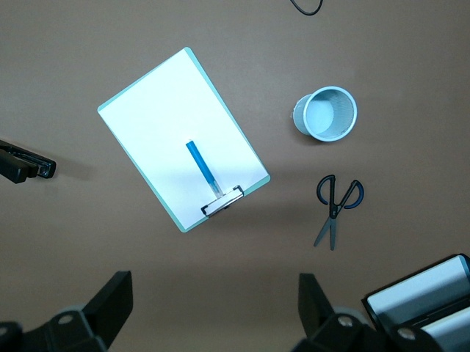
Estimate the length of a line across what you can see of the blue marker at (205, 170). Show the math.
Actual size ≈ 12.9 cm
Opposite edges: (189, 142), (220, 197)
Size in the image = sqrt((220 - 189)^2 + (197 - 142)^2) = 63 px
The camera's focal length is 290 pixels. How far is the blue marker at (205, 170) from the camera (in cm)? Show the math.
Distance from the camera = focal length * actual size / size in the image = 290 * 12.9 / 63 = 59.4 cm
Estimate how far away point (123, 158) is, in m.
0.581
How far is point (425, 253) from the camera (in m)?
0.614
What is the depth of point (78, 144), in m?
0.576
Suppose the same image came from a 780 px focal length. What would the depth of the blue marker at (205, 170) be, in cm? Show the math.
Distance from the camera = focal length * actual size / size in the image = 780 * 12.9 / 63 = 159.7 cm
